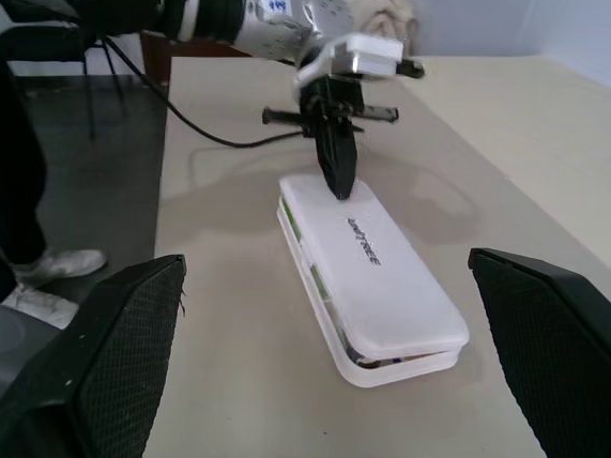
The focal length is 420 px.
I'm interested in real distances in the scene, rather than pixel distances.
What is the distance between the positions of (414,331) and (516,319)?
0.202 m

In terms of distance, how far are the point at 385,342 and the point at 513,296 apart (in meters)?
0.190

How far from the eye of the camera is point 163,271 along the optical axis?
0.088 metres

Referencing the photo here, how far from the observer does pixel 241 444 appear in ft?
0.782

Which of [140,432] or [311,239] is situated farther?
[311,239]

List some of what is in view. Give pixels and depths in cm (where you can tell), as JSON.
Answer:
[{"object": "pencil case", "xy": [387, 291], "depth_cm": 30.3}, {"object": "black cable", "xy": [242, 144]}]

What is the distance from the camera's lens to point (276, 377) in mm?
275

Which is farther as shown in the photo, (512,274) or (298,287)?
(298,287)

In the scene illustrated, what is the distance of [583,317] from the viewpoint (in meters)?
0.066

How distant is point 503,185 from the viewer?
0.493 meters

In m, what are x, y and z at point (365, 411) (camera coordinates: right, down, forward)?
(0.037, 0.112, 0.261)

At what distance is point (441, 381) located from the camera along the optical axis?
0.928ft

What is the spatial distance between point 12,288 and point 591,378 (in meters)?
1.298

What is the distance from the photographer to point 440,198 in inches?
17.99

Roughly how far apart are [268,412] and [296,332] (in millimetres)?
65

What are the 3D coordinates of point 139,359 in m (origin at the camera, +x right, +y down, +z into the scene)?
(-0.029, 0.022, 0.072)

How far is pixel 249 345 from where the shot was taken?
293 millimetres

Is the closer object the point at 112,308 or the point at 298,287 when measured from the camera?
the point at 112,308
